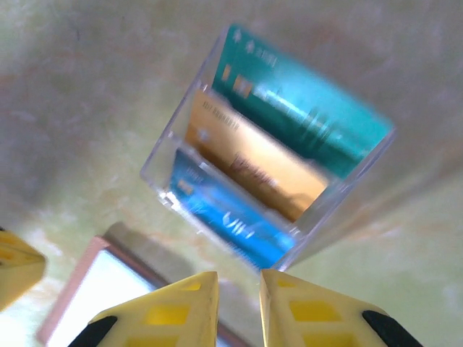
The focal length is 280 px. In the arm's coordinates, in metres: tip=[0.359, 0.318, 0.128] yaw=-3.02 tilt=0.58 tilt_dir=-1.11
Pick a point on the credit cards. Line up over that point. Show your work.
Credit cards: at (275, 138)
Going straight down, the gripper lands at: (265, 248)
Gap right in the image ≈ 0.009 m
Gap up in the image ≈ 0.064 m
Image right, in the arm's axes = (cos(yaw), sin(yaw)) = (cos(-3.02), sin(-3.02)) = (-0.993, -0.121)
Image up, in the arm's axes = (-sin(yaw), cos(yaw)) = (0.121, -0.993)
Move = gap right × image right + gap up × image up = 0.009 × (-0.993, -0.121) + 0.064 × (0.121, -0.993) = (-0.001, -0.065) m
Goal = tip + move = (0.359, 0.318) + (-0.001, -0.065) = (0.358, 0.253) m
Length of the move = √((-0.001)² + (-0.065)²) = 0.065 m
Lined up before the move (within 0.02 m)? 0.065 ≥ 0.02, so no
